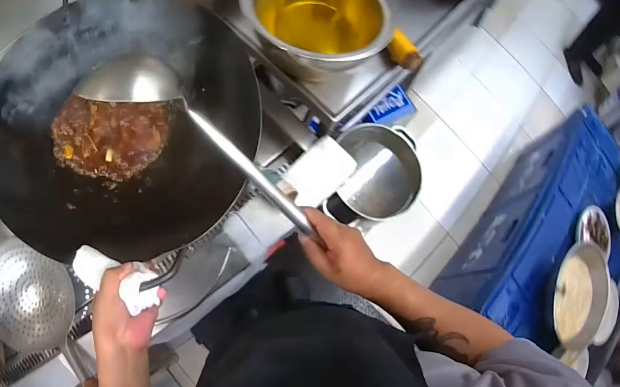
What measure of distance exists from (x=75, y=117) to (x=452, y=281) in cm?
123.6

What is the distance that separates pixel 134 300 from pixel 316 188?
1.386 ft

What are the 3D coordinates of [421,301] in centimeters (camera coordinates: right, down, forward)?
(15.4, 14.3, 46.1)

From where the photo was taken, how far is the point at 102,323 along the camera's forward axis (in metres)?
0.343

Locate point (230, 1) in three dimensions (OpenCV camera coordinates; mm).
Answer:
(-167, -443, 757)

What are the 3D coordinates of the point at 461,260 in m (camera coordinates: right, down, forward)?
(0.609, 0.271, 1.355)

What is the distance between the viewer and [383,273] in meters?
0.484

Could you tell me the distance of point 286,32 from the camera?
2.302ft

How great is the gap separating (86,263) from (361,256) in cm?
34.6

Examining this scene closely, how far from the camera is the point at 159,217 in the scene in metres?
0.489

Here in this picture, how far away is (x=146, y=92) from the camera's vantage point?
0.363 m

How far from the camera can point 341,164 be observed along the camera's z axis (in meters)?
0.744

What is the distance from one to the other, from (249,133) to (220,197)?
0.097 metres

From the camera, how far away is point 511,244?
1058 mm

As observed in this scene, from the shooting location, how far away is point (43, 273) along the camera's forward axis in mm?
640

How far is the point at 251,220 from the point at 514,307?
33.41 inches

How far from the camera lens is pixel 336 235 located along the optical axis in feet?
1.574
